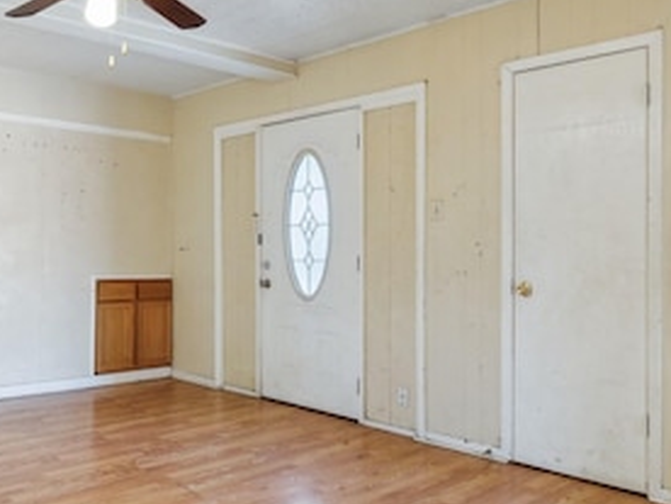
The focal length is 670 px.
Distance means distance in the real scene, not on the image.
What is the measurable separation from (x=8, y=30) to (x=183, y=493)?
2941mm

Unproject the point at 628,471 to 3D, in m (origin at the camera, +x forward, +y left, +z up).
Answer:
(3.49, -1.35, -1.05)

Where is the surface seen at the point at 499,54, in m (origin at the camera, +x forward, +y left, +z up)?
(3.92, -0.85, 1.07)

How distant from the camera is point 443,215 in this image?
4125 millimetres

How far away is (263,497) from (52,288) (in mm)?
2940

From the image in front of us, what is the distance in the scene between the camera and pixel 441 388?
4.14 metres

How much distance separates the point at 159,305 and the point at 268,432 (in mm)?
2135

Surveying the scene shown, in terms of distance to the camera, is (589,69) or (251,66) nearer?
(589,69)

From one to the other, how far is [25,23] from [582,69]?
3000 mm

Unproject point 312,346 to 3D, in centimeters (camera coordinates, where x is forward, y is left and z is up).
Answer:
(484, 20, -68)

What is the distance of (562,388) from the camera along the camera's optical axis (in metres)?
3.69

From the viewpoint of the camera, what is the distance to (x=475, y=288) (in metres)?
4.00

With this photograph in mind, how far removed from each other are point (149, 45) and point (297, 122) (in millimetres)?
1275

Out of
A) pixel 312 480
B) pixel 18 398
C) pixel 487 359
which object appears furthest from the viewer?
pixel 18 398

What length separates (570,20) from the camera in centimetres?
369

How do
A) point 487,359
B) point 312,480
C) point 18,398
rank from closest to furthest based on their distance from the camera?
point 312,480 → point 487,359 → point 18,398

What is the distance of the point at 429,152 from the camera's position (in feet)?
13.8

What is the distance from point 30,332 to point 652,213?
4212 millimetres

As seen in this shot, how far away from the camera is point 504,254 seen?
12.7 ft

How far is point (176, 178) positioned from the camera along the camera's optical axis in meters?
5.95

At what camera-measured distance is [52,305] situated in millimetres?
5105

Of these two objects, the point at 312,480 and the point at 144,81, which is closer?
the point at 312,480
